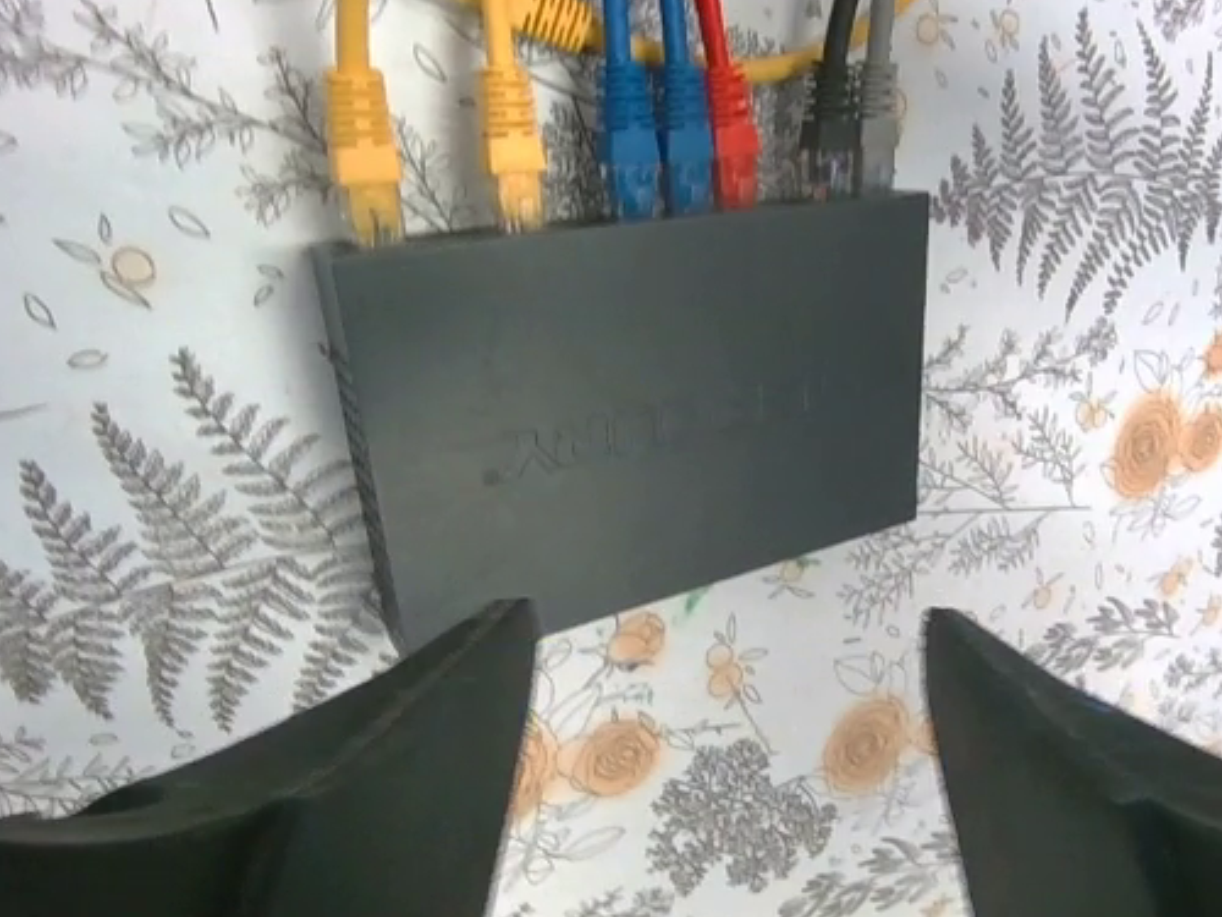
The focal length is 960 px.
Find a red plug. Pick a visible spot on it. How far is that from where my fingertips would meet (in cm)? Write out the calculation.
Where the fingertips would meet: at (724, 626), depth ≈ 14.9 cm
Red plug: at (734, 123), depth ≈ 23.7 cm
Forward = object depth − fingertip depth = 23.7 − 14.9 = 8.8 cm
Right of the fingertips ≈ 0.2 cm
Down from the fingertips ≈ -11.4 cm
Distance = √(forward² + right² + down²) = √(8.8² + 0.2² + (-11.4)²) = 14.4 cm
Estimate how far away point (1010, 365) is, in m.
0.34
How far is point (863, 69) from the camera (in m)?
0.25
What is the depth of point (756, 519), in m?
0.27
